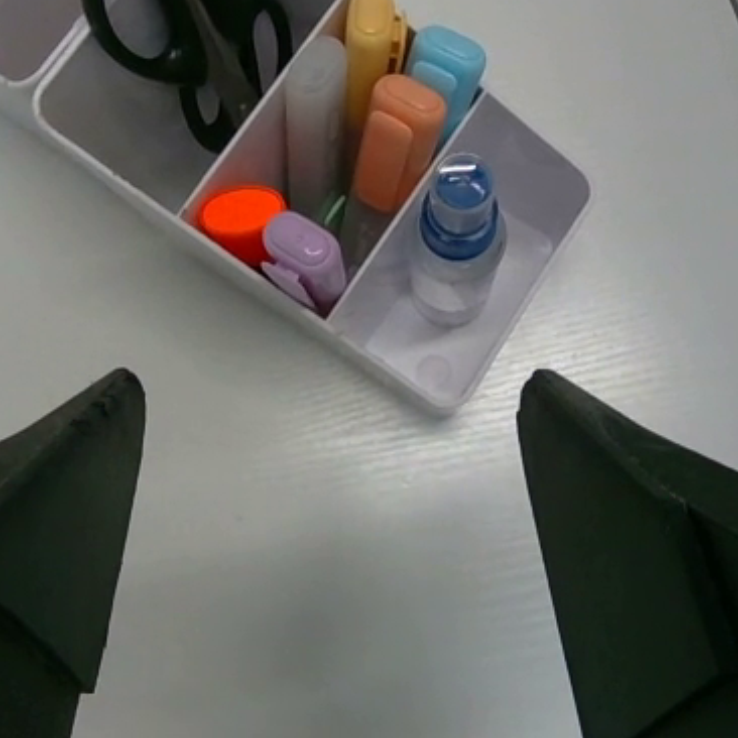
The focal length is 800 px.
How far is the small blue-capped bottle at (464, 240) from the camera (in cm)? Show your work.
Actual span ~ 2.7 cm
Endpoints: (418, 231), (503, 249)
Span in pixels = sqrt((503 - 418)**2 + (249 - 231)**2) = 87 px
Distance from the camera = focal length * actual span / span in pixels = 800 * 2.7 / 87 = 24.8 cm
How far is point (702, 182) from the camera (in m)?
0.33
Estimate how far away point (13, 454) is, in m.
0.10
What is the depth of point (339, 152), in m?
0.27
